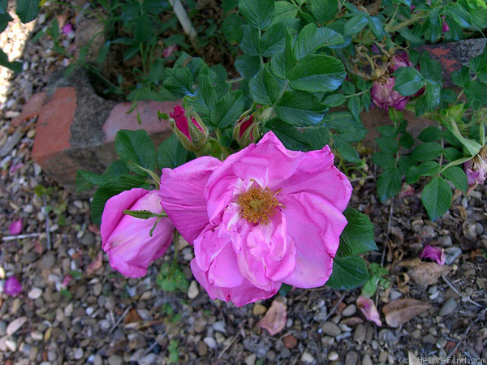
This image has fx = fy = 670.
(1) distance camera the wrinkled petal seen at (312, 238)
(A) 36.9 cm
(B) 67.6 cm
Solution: (A)
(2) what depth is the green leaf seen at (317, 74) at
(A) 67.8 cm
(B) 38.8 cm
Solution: (B)
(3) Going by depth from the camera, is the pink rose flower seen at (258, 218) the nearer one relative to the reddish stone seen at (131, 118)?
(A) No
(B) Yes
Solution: (B)
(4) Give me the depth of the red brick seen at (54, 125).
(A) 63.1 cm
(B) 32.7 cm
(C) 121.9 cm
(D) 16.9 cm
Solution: (A)
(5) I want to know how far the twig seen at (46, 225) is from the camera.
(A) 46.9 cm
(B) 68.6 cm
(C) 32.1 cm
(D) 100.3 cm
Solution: (B)
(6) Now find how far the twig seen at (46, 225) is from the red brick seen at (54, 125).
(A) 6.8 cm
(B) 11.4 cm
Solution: (B)
